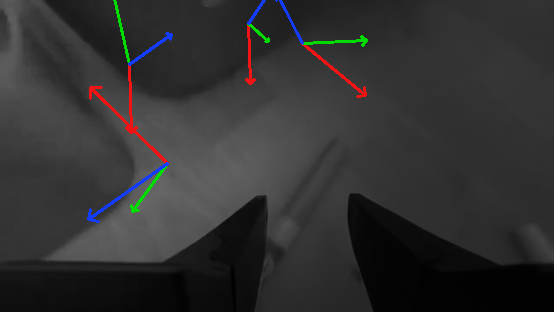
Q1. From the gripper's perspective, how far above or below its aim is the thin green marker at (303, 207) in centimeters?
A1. 1.4 cm down

